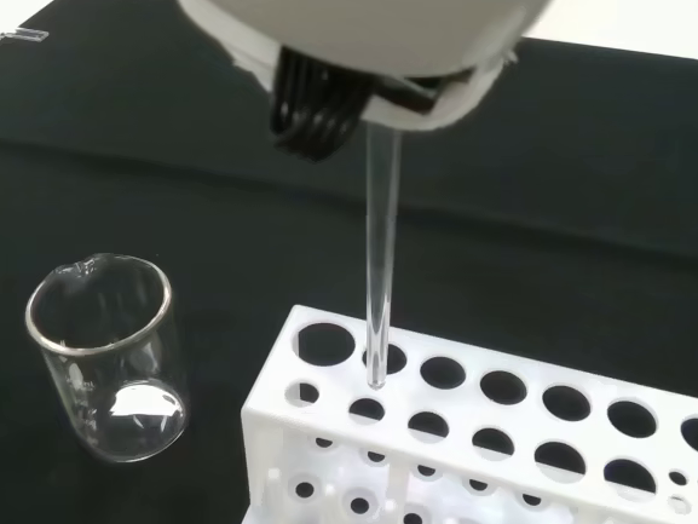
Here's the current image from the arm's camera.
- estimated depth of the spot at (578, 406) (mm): 409
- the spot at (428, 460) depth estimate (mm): 330
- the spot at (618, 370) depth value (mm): 471
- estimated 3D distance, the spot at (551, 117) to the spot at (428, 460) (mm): 456
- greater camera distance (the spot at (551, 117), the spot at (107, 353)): spot at (551, 117)
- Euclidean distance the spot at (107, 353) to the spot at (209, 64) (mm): 475
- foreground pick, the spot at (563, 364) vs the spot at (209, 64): spot at (563, 364)
